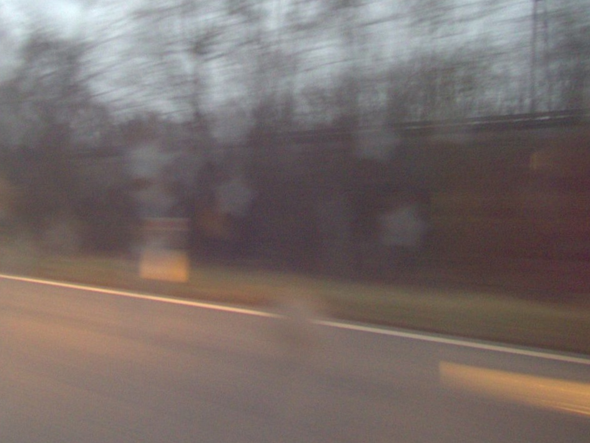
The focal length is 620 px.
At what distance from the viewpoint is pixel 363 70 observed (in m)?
13.5

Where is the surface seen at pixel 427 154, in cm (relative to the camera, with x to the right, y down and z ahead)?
(241, -122, 1202)

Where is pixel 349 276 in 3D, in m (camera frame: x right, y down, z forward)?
(1.04, 1.05, 12.88)

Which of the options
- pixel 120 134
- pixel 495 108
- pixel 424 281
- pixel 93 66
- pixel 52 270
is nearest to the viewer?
pixel 52 270

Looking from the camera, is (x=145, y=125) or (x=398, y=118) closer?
(x=398, y=118)

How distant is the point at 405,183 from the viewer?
12524mm

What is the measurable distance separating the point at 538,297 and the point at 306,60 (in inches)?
246

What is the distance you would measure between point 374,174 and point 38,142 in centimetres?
1081

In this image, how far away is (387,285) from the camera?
38.3 feet

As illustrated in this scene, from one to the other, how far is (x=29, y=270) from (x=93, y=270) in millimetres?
1196

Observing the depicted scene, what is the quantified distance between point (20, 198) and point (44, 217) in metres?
2.90

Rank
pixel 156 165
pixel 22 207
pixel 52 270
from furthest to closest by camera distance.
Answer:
pixel 22 207 → pixel 156 165 → pixel 52 270

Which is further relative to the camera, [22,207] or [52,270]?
[22,207]

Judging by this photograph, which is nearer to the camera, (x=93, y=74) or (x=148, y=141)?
(x=148, y=141)

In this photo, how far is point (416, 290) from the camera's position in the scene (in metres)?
10.5

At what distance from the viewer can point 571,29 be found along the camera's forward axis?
13977mm

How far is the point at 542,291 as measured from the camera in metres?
10.9

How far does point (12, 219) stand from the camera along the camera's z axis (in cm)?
1816

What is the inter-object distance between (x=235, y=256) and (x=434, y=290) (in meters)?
5.78

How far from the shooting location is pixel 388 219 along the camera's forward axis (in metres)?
12.9

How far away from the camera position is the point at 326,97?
13353mm

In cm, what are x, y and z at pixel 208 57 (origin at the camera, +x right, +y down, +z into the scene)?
(-223, -414, 1588)

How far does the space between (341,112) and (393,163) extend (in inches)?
89.3
